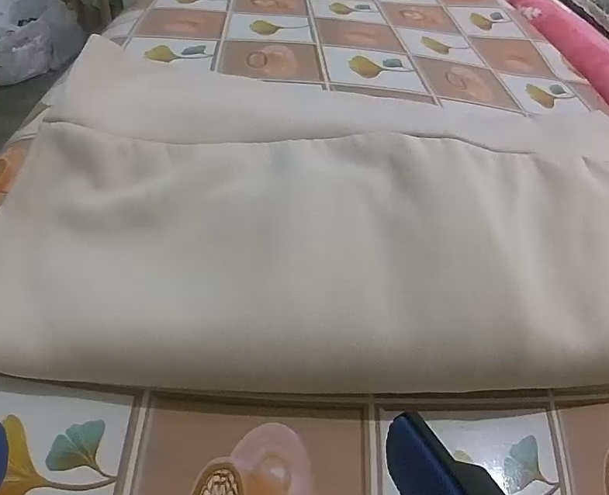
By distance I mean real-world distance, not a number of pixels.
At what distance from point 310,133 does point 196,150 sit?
0.216ft

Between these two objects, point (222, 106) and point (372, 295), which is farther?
point (222, 106)

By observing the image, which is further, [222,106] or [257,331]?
[222,106]

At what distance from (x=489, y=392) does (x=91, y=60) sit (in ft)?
1.001

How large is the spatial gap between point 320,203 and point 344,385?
85 millimetres

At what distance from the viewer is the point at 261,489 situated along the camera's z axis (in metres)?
0.169

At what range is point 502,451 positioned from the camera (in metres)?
0.189

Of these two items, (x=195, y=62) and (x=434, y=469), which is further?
(x=195, y=62)

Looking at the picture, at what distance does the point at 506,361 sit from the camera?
0.184 metres

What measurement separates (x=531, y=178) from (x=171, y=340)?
219mm

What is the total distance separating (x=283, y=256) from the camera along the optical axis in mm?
204

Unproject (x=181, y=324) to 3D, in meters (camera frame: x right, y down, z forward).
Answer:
(-0.048, 0.030, 0.181)

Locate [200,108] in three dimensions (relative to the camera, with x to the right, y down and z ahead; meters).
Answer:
(-0.060, -0.085, 0.276)

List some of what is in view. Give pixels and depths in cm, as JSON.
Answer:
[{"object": "orange-and-white tiled oilcloth", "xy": [248, 493], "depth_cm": 16.7}, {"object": "large cream cloth", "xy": [317, 269], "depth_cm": 19.9}]

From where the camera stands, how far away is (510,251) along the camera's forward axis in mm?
212

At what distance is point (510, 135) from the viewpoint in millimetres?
298

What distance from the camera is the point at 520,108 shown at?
0.424 meters

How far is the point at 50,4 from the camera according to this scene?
1.459 m
